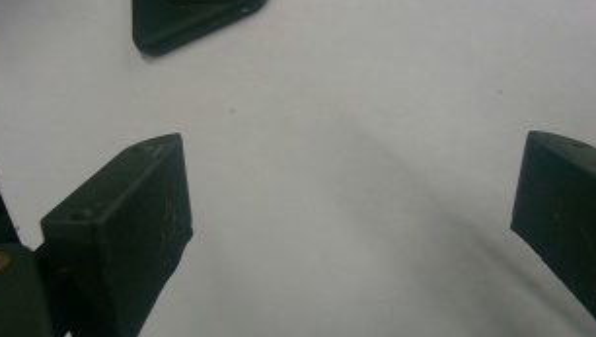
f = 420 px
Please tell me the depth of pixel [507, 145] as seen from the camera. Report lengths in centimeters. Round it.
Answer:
14 cm
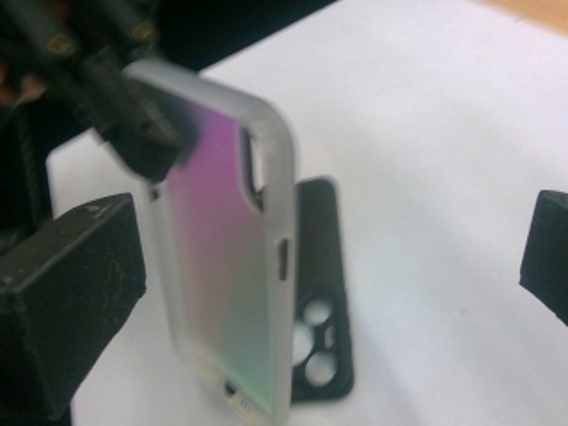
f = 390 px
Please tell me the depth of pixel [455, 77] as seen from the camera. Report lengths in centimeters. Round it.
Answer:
35 cm
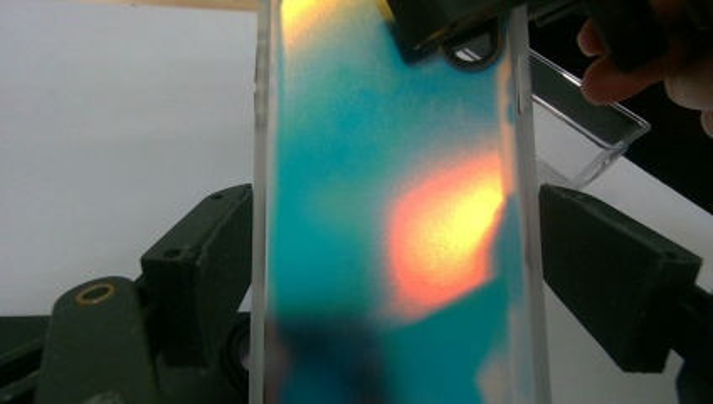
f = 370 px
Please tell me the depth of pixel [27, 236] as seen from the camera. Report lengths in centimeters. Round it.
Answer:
15 cm
